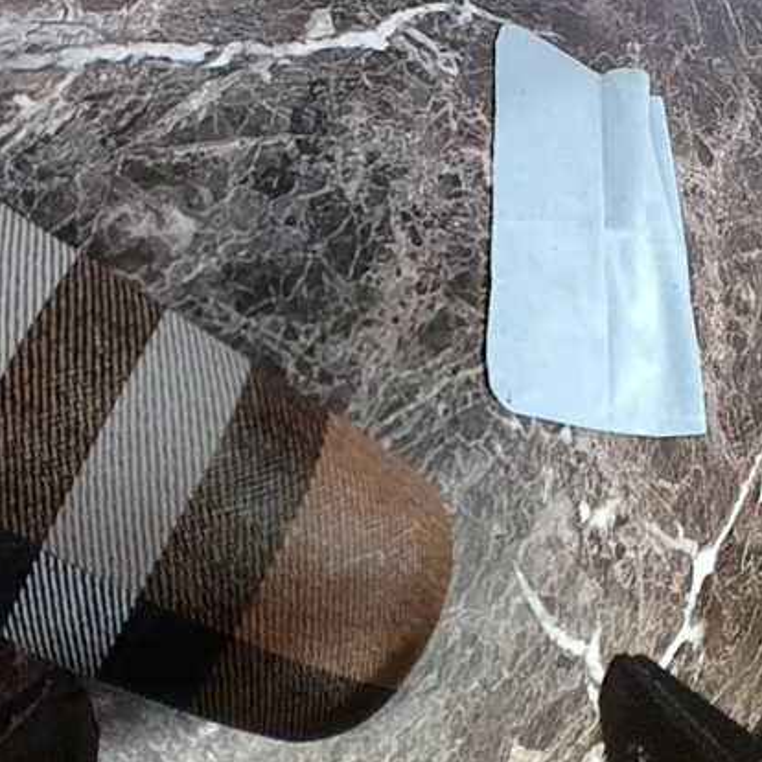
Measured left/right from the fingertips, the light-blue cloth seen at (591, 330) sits 7.7 centimetres to the right.
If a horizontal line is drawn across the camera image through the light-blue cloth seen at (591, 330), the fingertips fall below it.
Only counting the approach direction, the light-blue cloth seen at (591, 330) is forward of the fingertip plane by 11.3 centimetres.
